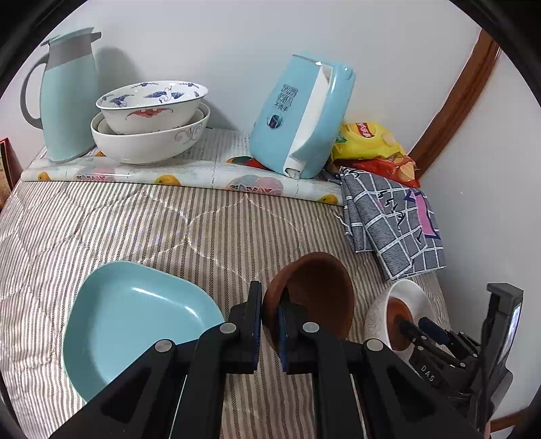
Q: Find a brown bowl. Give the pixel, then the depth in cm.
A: (314, 297), 13.1 centimeters
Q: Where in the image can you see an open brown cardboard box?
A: No open brown cardboard box in view.
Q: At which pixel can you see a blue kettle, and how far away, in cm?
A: (301, 118), 25.7 centimeters
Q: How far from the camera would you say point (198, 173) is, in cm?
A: 26.2 centimeters.
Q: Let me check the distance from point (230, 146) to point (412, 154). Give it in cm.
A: 54.1 centimeters.
